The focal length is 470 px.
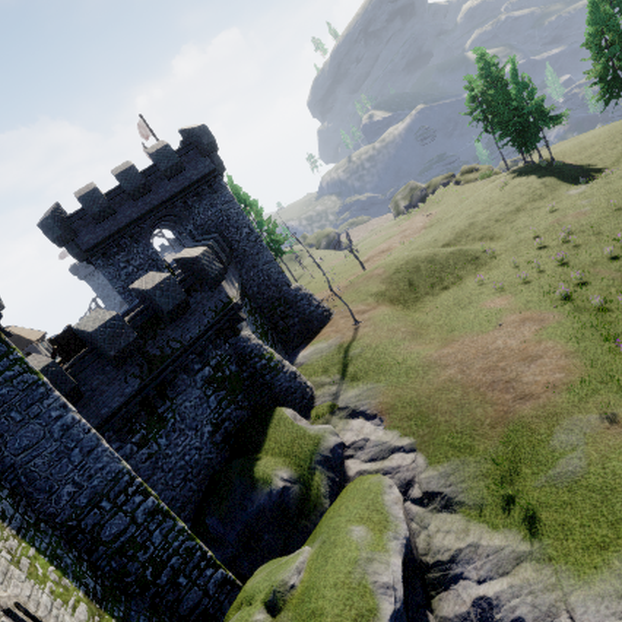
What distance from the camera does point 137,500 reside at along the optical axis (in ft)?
49.1

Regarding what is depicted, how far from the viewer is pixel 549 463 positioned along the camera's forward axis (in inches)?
560

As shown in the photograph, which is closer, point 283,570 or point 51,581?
point 51,581

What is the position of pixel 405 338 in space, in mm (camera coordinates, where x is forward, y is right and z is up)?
(26205, 5381, -1534)

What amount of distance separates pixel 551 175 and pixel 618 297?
75.5 feet

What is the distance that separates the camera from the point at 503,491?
14.9m

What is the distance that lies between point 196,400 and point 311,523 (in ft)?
26.1

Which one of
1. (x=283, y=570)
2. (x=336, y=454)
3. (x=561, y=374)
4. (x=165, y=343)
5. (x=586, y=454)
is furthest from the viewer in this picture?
(x=165, y=343)

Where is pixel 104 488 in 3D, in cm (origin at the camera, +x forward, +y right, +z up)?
(1438, -618, -534)

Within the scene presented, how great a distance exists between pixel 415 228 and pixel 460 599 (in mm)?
46437

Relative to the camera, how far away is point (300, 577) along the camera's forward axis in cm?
1446

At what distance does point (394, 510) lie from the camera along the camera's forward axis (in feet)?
52.3

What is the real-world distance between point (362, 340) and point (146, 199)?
53.5ft

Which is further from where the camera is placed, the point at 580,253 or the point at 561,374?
the point at 580,253

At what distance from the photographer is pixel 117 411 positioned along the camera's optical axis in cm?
1961

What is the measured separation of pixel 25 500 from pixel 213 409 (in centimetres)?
1046

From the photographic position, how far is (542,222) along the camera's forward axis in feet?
107

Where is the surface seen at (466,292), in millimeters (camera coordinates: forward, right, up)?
(28805, 9788, 1137)

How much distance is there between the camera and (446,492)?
16.6m

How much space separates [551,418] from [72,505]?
598 inches

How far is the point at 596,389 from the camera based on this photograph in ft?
50.6

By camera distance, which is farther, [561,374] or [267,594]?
[561,374]

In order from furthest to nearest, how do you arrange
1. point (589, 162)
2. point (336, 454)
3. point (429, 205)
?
point (429, 205) > point (589, 162) > point (336, 454)
